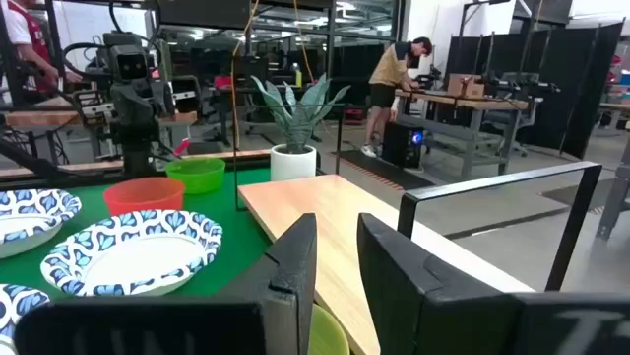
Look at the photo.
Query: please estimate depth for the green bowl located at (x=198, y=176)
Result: 61.6 cm
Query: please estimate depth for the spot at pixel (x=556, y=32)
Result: 335.7 cm
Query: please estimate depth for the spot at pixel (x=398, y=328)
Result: 7.3 cm
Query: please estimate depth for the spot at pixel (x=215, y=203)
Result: 58.0 cm
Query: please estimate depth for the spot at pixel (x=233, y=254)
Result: 42.8 cm
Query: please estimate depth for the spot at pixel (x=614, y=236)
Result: 207.6 cm
